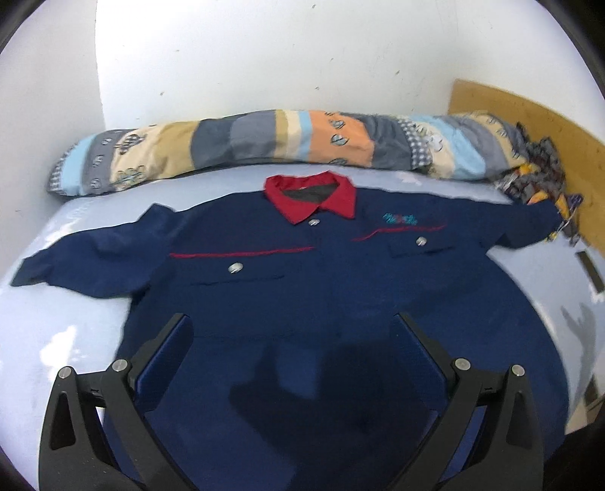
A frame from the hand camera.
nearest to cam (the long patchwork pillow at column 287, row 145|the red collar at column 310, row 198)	the red collar
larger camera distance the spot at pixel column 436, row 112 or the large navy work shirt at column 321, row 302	the spot at pixel column 436, row 112
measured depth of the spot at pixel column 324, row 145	0.550 m
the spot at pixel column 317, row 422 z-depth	0.151 m
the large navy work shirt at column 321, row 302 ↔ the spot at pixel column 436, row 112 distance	1.363 m
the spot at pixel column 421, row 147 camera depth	0.530 m
